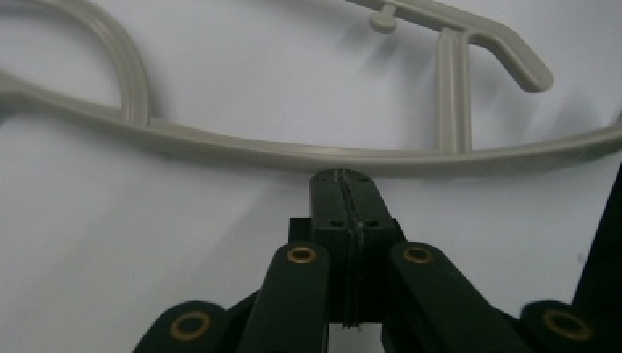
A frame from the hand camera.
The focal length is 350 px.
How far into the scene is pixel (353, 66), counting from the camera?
About 0.137 m.
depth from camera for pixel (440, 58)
Around 0.114 m.
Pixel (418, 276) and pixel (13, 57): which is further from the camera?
I think pixel (13, 57).
